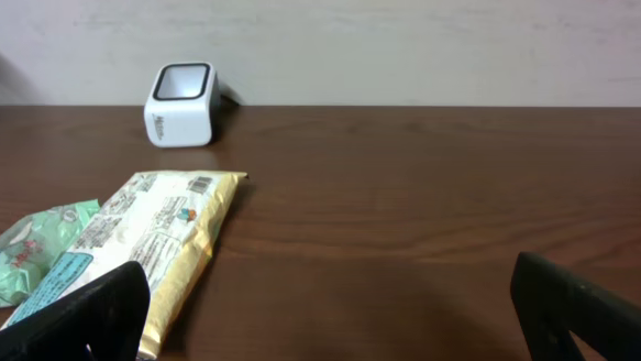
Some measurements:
The lateral correction needed for the green packet seen at (14,262) is to the left.
Counting only the direction the gripper points, the green packet seen at (14,262) is ahead of the jaw tips by 14 centimeters.
